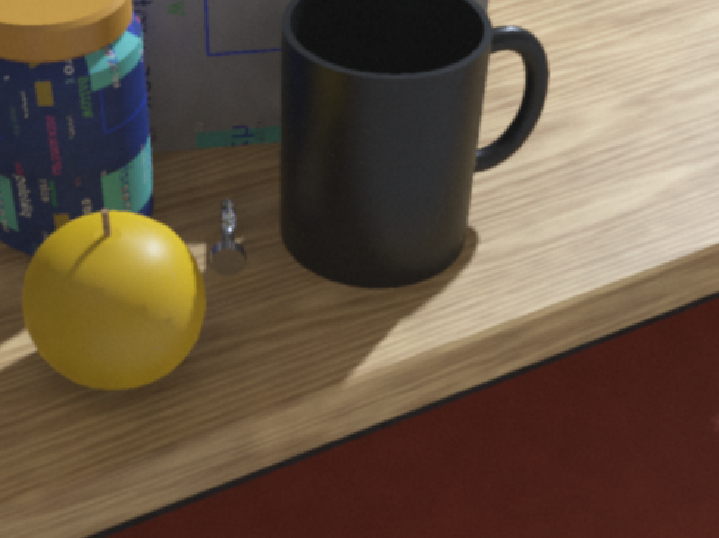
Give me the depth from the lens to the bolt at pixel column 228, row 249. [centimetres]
50.4 cm.
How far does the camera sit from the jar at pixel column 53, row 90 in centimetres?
45.9 cm.
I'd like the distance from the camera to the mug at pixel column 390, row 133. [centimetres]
46.4 cm.
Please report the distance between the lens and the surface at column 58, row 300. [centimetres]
42.4 cm.
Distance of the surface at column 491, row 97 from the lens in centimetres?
62.5 cm.
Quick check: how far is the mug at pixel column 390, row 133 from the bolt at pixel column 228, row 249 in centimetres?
8.5 cm.
